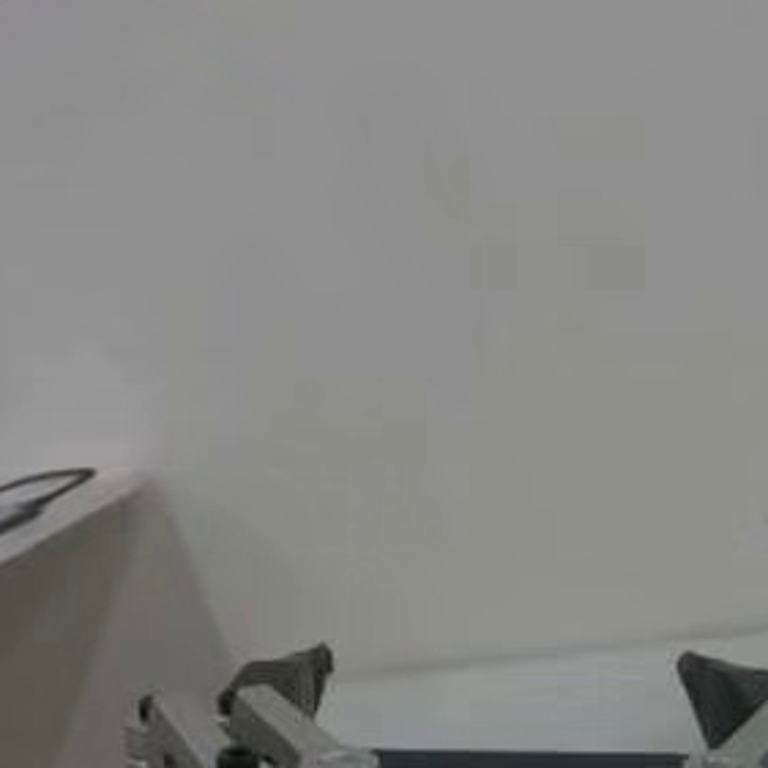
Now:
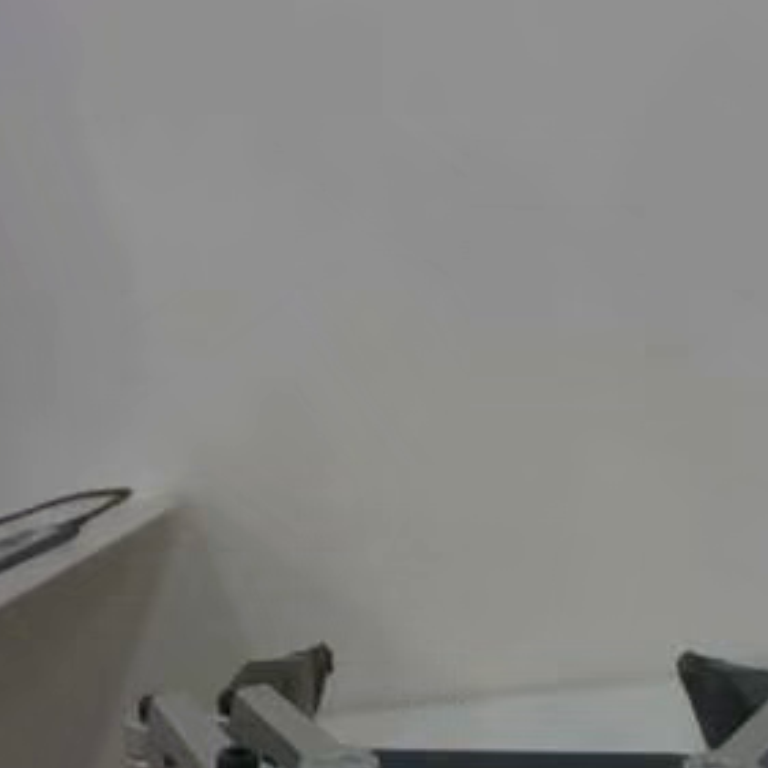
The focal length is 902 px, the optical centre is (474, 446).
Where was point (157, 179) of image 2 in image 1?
[117, 161]
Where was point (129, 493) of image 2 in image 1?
[93, 472]
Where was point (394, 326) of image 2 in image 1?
[354, 308]
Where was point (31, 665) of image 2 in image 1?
[0, 642]
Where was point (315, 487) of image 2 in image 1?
[278, 466]
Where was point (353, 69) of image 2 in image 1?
[311, 53]
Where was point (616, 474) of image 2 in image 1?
[571, 452]
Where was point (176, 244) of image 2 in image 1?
[137, 227]
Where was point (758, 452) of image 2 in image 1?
[708, 430]
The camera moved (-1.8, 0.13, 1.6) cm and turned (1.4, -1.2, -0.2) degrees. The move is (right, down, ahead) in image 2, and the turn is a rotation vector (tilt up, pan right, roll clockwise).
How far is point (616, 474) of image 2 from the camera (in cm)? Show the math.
In image 1: (571, 452)
Lens distortion: small
Corrected for the turn = (571, 452) rotated by (-1.4, 1.2, 0.2) degrees = (590, 474)
Disparity in x = 590 − 616 = -26 px
Pixels from centre = 590 − 474 = 116 px
Depth = (focal length × move right − pixels from centre × move ahead) / disparity = (902 × (-1.8) − 116 × 1.6) / (-26) = (-1623.6 − 185.6) / (-26) = -1809.2 / (-26) = 69.6 cm
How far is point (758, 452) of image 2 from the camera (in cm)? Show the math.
In image 1: (708, 430)
Lens distortion: small
Corrected for the turn = (708, 430) rotated by (-1.4, 1.2, 0.2) degrees = (728, 453)
Disparity in x = 728 − 758 = -30 px
Pixels from centre = 728 − 474 = 254 px
Depth = (focal length × move right − pixels from centre × move ahead) / disparity = (902 × (-1.8) − 254 × 1.6) / (-30) = (-1623.6 − 406.4) / (-30) = -2030 / (-30) = 67.7 cm
